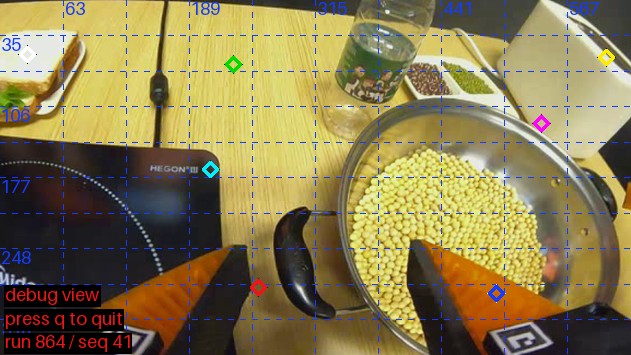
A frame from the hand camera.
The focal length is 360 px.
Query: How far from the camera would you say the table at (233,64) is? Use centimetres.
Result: Approx. 37.5 centimeters.
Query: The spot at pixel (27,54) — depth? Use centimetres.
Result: Approx. 25.4 centimeters.
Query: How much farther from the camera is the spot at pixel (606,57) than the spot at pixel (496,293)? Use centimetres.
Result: Approx. 17.0 centimeters.
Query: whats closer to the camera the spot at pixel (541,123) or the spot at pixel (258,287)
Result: The spot at pixel (258,287).
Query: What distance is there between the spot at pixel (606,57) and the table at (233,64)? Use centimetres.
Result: Approx. 45.4 centimeters.
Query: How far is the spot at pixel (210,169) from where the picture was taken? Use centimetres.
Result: Approx. 24.7 centimeters.
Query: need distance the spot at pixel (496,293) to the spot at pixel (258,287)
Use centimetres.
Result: Approx. 17.3 centimeters.
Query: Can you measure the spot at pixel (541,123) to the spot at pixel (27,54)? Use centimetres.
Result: Approx. 63.0 centimeters.
